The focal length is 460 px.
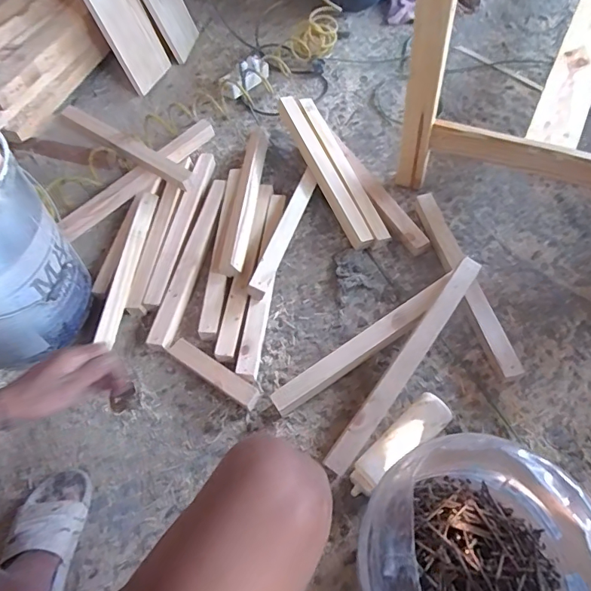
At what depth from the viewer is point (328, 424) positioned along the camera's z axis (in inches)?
31.40

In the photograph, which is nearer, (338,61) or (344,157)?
(344,157)

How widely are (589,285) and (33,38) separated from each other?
142.3cm

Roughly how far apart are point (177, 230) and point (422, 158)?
0.55m

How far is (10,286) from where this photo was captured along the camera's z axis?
72.9 cm

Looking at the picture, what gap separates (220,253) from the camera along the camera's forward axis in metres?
0.96

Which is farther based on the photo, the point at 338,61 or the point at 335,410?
the point at 338,61

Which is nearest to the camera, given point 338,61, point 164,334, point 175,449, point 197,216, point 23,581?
point 23,581

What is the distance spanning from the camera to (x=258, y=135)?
114.9 centimetres

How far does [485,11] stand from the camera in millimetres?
1447

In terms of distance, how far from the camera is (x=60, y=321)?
86.2 centimetres

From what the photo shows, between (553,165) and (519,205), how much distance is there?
0.469 ft

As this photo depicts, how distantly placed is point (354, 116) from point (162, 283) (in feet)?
2.25

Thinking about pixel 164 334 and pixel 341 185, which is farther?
pixel 341 185

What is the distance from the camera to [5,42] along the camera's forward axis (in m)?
1.16

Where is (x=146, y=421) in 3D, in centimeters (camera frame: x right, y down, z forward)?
(-26.8, 22.6, 82.8)

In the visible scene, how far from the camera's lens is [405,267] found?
3.149 feet

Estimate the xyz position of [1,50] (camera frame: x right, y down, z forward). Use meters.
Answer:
(-0.732, -0.610, 1.146)

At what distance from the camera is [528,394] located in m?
0.79

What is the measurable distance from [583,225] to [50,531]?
1128mm

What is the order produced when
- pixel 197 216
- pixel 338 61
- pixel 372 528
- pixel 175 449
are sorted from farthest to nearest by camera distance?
pixel 338 61
pixel 197 216
pixel 175 449
pixel 372 528

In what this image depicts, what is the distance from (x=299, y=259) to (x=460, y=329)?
35.5cm

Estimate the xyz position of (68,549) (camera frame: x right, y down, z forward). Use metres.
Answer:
(-0.344, 0.386, 0.700)
